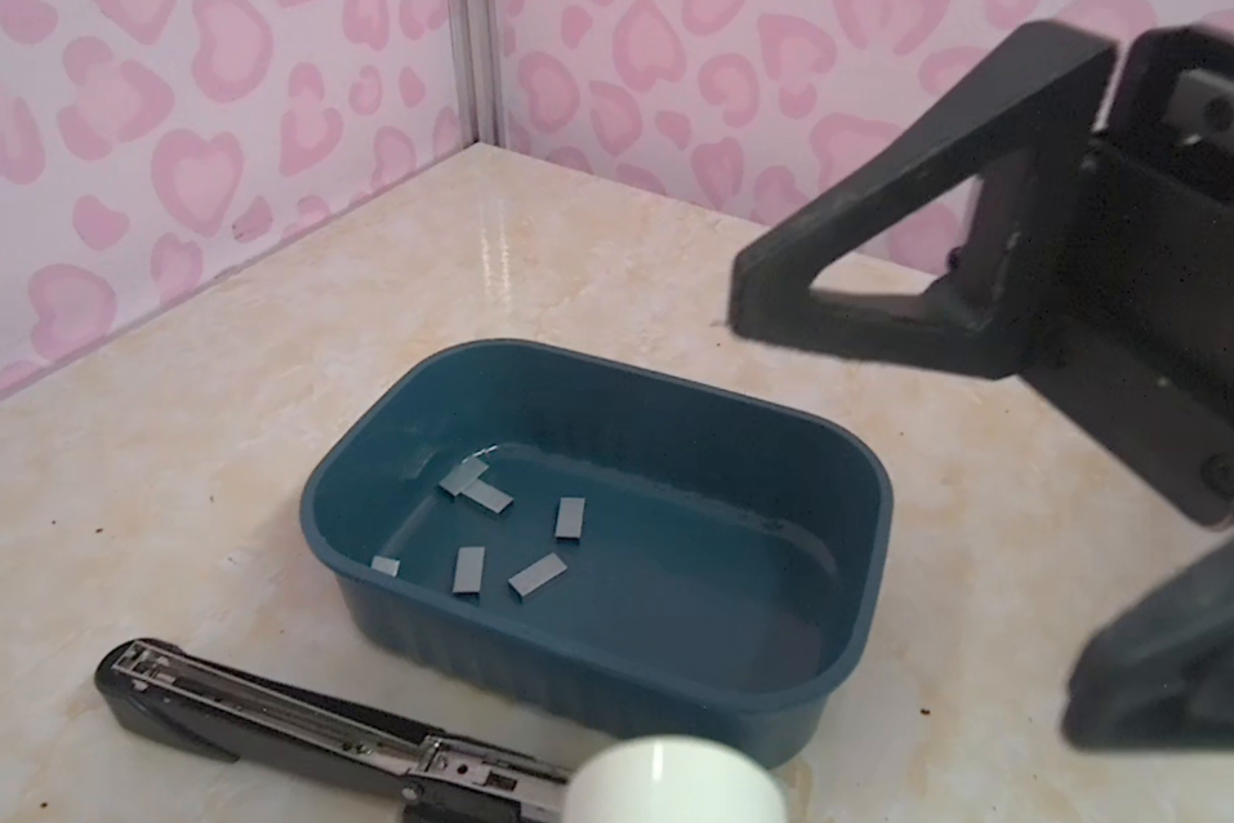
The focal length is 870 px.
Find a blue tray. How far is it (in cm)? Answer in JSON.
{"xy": [700, 622], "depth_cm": 40.7}
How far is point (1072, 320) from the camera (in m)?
0.17
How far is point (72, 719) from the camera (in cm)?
36.1
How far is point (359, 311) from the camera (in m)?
0.60
